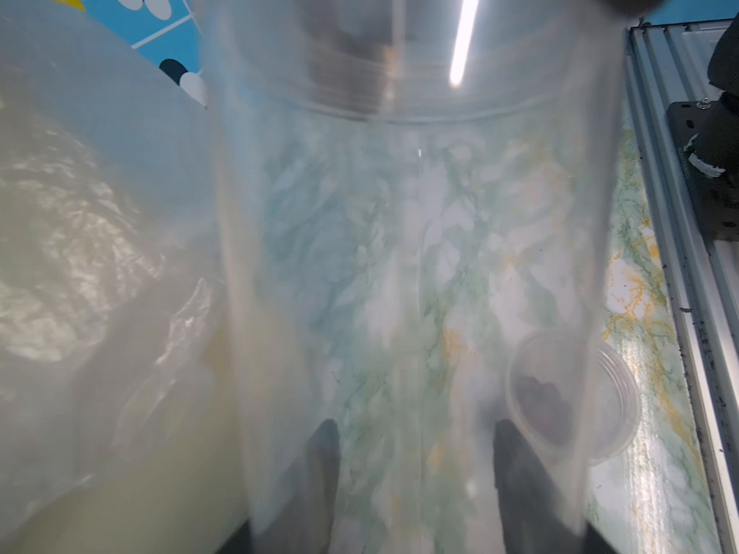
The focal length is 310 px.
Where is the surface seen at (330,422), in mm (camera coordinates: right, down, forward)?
(-15, 58, 139)

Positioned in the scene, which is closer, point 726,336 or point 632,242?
point 726,336

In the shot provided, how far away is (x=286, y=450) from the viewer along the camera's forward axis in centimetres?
8.6

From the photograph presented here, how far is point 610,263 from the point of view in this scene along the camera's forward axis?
26.9cm

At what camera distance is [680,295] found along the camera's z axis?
24.7 cm

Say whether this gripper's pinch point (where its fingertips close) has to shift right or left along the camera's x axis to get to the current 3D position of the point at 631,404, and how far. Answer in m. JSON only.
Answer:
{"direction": "right", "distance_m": 0.184}

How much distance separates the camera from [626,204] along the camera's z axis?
11.59 inches

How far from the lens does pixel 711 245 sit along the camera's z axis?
0.249m

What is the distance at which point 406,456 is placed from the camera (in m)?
0.175

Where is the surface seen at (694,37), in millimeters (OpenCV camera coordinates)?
(485, -337, 383)

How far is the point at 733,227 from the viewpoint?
239 millimetres

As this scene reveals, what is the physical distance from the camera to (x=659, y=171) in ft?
1.000

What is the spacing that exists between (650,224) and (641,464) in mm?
212

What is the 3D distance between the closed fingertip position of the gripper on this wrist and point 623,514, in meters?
0.208

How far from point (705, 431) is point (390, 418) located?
0.234 meters

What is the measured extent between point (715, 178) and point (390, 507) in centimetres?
40.9

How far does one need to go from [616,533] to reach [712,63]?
0.363 m

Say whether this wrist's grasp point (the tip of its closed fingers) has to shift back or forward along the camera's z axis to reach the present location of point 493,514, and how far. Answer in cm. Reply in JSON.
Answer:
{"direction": "forward", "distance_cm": 11.6}

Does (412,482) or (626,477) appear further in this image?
(626,477)

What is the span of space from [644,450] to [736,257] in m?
0.193

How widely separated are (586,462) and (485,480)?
2.88 inches

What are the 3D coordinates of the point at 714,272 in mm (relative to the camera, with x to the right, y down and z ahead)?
(315, -3, 242)

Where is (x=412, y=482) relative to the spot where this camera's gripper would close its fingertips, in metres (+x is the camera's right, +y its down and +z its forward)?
(0.011, 0.057, 0.073)

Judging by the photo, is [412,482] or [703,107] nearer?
[412,482]

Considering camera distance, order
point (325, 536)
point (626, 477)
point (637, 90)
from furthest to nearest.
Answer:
point (637, 90), point (626, 477), point (325, 536)

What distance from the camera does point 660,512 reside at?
18.6 centimetres

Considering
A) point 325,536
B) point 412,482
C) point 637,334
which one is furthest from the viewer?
point 637,334
